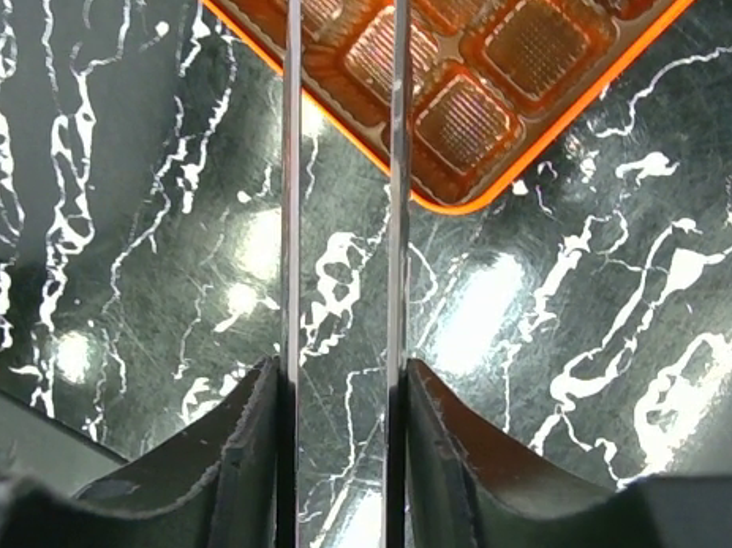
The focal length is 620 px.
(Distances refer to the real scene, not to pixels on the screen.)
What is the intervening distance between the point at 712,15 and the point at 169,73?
0.789ft

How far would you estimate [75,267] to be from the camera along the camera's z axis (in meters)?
0.36

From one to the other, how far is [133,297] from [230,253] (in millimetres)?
70

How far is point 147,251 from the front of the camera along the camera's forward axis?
1.116ft

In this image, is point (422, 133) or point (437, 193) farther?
point (422, 133)

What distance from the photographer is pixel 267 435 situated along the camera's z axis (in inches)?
4.30

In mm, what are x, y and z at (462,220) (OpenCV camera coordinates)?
(45, -25, 292)

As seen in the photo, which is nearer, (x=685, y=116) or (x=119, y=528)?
(x=119, y=528)

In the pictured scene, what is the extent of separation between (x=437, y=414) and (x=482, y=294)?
7.93 inches

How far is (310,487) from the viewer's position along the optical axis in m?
0.36

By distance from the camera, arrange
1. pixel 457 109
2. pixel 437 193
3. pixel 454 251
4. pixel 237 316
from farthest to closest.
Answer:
pixel 237 316
pixel 454 251
pixel 457 109
pixel 437 193

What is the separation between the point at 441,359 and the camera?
0.32m

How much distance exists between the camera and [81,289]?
0.36m

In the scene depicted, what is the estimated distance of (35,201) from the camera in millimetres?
349

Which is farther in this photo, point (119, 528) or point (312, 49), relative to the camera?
point (312, 49)

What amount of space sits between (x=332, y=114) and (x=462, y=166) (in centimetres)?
6.9

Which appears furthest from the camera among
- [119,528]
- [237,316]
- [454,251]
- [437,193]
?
[237,316]

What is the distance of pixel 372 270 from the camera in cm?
31.0

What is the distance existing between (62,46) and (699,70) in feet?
0.98

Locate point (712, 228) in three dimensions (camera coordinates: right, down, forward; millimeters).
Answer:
(147, -19, 266)

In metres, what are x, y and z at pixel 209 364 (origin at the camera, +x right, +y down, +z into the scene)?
(-0.090, 0.052, 0.352)

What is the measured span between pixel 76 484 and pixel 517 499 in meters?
0.41

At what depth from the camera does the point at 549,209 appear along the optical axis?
0.28 metres
